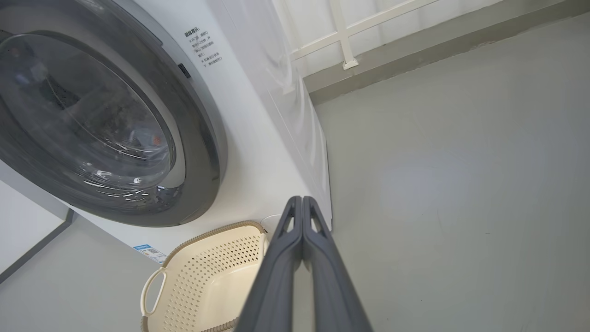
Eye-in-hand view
* **point (342, 101) depth estimate (mm):** 1002
* **true distance point (407, 30) to point (342, 101) (mm):** 436
* **point (407, 30) distance to camera (mm):** 991
* **closest between point (412, 217) and point (490, 243):** point (490, 243)
* **point (165, 226) depth (from camera) (mm):** 476
* **Euclidean point (485, 192)–point (165, 226) (mm):** 673
